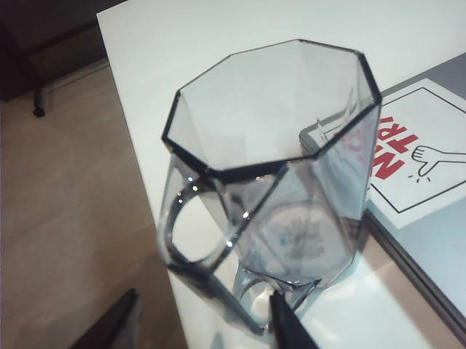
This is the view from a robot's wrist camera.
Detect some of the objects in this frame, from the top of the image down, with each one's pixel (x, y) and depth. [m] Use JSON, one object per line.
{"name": "clear plastic mug", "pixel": [271, 147], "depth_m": 0.256}
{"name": "gray laptop", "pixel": [416, 204], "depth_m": 0.168}

